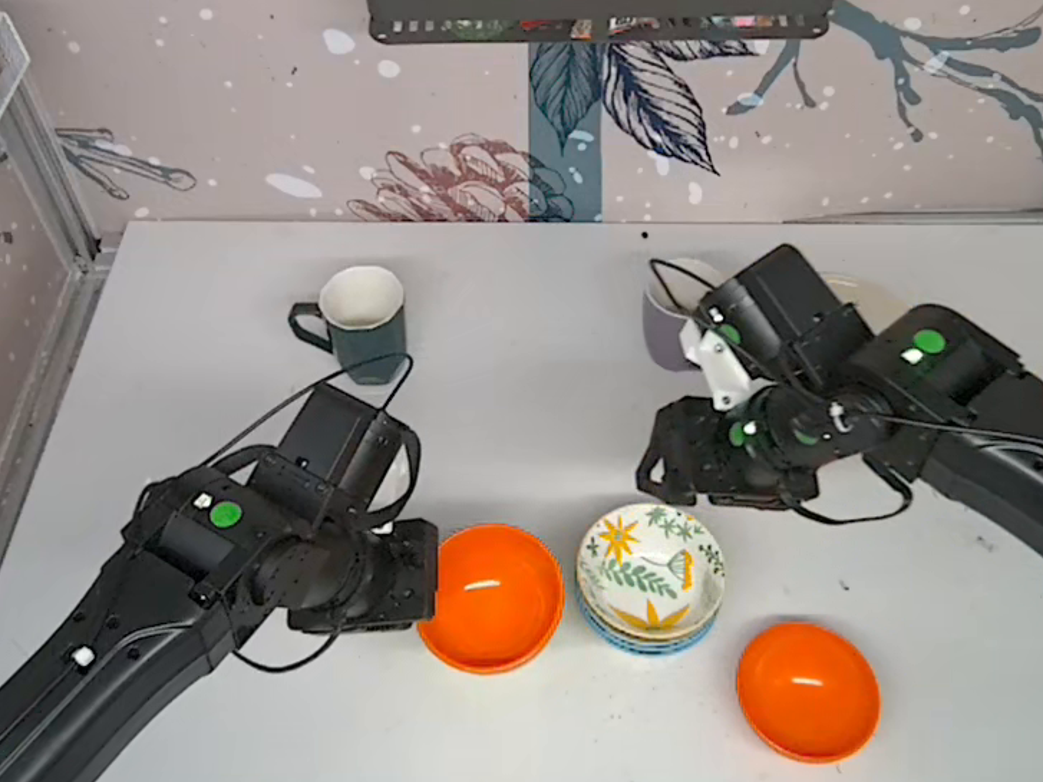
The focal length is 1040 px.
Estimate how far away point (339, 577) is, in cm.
61.8
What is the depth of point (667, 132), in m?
1.209
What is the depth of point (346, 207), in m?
1.257
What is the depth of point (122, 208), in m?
1.248
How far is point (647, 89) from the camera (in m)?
1.174
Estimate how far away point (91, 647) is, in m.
0.471
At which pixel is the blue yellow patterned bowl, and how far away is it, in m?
(639, 643), 0.838 m
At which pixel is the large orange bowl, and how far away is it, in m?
(805, 693), 0.852 m
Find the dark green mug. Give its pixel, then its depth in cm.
(365, 310), 105.7 cm
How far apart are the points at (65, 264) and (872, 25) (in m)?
0.967
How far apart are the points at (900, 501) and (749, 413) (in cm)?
10.1
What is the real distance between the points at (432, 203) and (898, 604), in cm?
67.7
